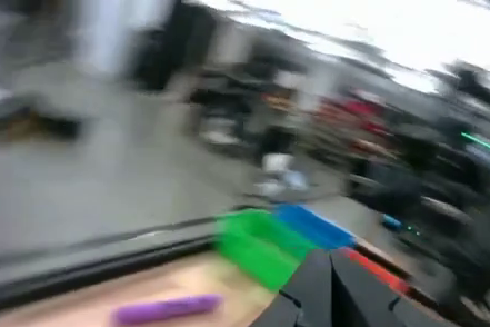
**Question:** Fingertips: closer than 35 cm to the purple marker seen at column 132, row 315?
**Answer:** Yes

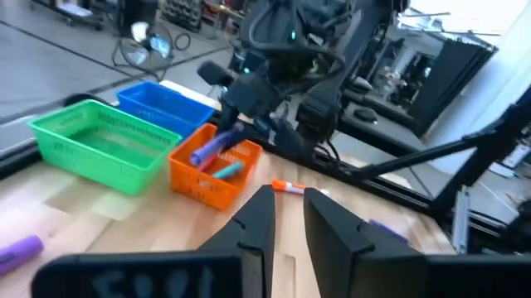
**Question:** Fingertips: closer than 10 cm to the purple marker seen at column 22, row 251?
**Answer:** No

